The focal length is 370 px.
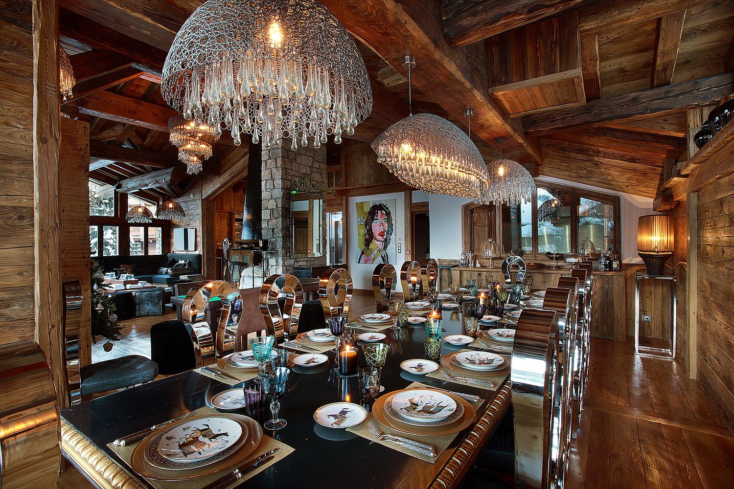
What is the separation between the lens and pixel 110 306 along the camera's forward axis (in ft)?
11.3

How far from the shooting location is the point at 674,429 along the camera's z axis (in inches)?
97.8

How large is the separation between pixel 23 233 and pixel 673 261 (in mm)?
6010

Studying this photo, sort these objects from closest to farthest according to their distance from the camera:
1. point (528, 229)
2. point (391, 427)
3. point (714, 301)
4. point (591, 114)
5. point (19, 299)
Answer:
point (391, 427)
point (19, 299)
point (714, 301)
point (591, 114)
point (528, 229)

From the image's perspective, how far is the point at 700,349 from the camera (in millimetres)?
3191

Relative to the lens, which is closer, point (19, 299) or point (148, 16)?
point (19, 299)

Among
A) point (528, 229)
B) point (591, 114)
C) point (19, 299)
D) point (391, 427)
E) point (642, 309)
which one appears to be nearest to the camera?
point (391, 427)

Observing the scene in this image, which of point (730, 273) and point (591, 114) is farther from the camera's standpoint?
point (591, 114)

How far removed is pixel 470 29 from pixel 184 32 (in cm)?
163

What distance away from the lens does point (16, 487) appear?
0.39 m

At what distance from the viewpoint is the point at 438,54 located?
7.37ft

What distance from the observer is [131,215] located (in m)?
9.64

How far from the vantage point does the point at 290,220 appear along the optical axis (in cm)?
609

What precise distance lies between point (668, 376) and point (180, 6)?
4.97 meters

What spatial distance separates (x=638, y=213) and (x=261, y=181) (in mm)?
5840

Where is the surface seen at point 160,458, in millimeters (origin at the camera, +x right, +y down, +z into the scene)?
(-492, 510, 878)

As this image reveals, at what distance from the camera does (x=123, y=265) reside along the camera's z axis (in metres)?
8.94

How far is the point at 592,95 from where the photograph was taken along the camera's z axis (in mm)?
3705

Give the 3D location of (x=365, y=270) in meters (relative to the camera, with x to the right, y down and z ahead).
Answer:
(-0.04, 0.61, 8.62)

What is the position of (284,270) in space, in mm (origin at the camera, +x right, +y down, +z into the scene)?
(-1341, 423, 5965)

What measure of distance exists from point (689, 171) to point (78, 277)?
5125mm

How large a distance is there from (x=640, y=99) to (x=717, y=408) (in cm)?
269

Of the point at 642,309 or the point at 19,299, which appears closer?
the point at 19,299
